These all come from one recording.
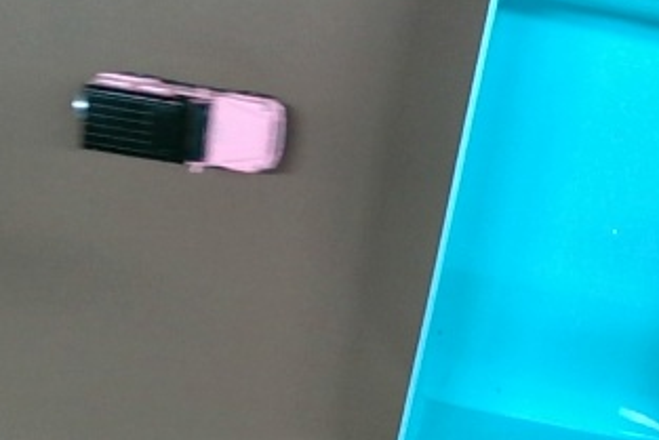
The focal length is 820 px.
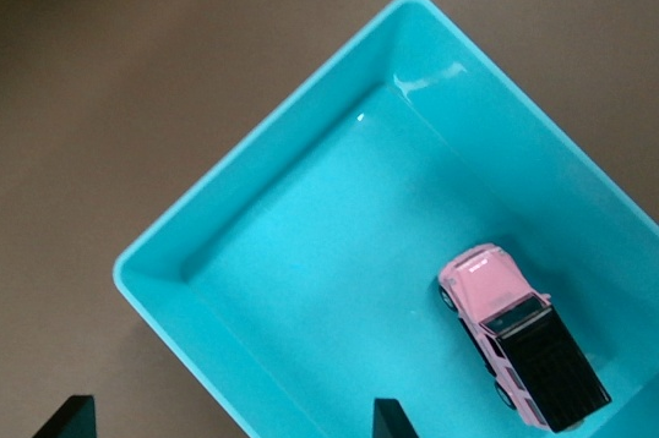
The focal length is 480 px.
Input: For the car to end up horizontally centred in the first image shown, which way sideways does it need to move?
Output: right
